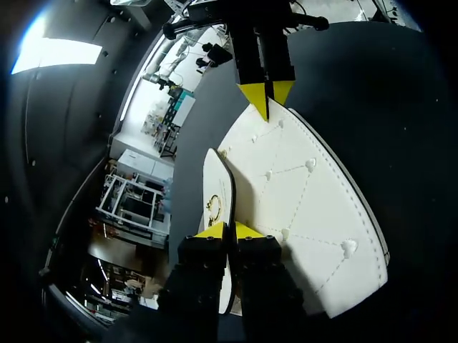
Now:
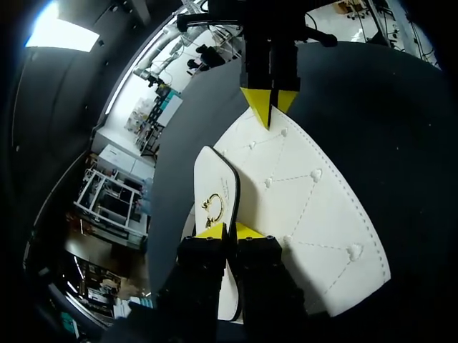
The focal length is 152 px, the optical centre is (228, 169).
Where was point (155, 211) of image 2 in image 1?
[175, 210]
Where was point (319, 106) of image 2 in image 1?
[322, 93]
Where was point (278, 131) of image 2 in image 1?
[276, 123]
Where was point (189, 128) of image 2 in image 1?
[203, 126]
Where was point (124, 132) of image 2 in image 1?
[141, 136]
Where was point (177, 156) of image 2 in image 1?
[194, 155]
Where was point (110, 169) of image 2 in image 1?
[130, 173]
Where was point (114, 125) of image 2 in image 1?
[131, 130]
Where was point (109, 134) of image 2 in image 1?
[126, 139]
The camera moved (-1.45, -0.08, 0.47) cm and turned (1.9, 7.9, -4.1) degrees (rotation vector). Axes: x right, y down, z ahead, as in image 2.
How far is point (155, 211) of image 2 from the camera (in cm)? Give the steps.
Match in image 1: (175, 210)
Lens distortion: too large to triangulate
Depth ≈ 44.6 cm
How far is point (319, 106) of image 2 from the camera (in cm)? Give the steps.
Match in image 1: (322, 93)
Lens distortion: too large to triangulate
Depth ≈ 14.8 cm
